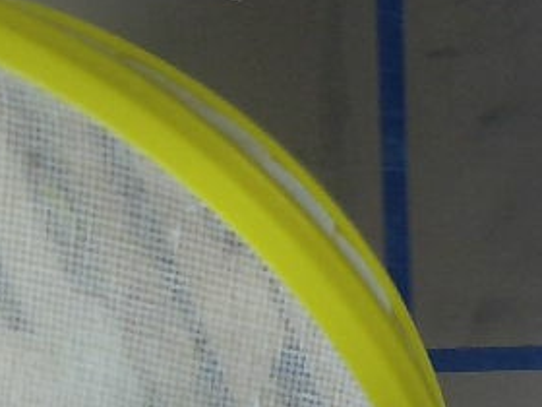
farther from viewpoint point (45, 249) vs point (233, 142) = point (45, 249)
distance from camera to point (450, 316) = 347 millimeters
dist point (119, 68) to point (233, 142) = 18 millimeters
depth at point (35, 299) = 159 millimeters
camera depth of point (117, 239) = 155 millimeters
